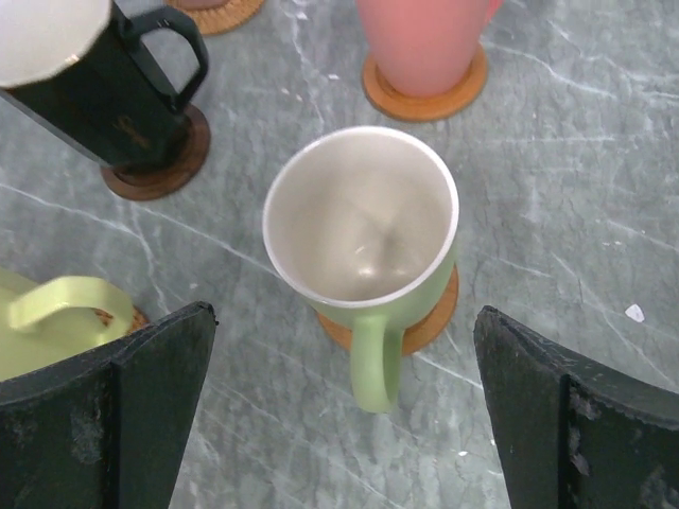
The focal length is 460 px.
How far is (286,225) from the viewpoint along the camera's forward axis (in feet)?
0.67

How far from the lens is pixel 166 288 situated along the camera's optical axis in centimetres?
31.7

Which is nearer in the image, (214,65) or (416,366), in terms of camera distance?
(416,366)

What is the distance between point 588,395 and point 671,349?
21.8 cm

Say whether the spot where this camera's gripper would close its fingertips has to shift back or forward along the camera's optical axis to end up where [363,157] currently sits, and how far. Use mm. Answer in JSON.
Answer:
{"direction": "forward", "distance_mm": 62}

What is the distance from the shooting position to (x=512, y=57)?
1.074 feet

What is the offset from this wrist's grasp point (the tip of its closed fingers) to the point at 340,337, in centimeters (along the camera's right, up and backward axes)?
(0.0, -3.1, -12.5)

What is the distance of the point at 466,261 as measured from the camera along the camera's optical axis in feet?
0.92

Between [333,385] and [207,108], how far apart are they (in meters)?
0.24

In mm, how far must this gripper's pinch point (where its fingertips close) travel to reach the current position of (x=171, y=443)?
62

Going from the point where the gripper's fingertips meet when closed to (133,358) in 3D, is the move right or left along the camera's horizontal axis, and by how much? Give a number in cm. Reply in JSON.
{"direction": "left", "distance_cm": 4.5}

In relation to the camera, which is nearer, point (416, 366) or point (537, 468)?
point (537, 468)

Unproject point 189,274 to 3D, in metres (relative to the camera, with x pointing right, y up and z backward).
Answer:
(-0.102, -0.013, -0.317)

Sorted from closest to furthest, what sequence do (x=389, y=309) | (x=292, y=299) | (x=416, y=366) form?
(x=389, y=309), (x=416, y=366), (x=292, y=299)

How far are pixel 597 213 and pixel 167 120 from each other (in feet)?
0.93

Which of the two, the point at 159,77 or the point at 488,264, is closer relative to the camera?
the point at 488,264

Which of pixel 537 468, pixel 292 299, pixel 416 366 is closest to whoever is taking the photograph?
pixel 537 468

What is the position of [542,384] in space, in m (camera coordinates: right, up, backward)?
(0.041, -0.026, -0.090)

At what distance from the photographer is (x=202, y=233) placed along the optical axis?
32.7cm

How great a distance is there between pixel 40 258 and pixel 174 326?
28.9cm

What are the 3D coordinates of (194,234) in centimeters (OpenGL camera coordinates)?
(-10.1, 1.4, -32.8)

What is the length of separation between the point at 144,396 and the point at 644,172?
0.30 m

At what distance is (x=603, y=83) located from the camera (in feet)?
1.00

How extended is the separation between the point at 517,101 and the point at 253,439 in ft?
0.92

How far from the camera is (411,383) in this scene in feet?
0.86

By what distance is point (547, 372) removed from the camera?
3.47 inches

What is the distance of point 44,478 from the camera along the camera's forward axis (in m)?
0.07
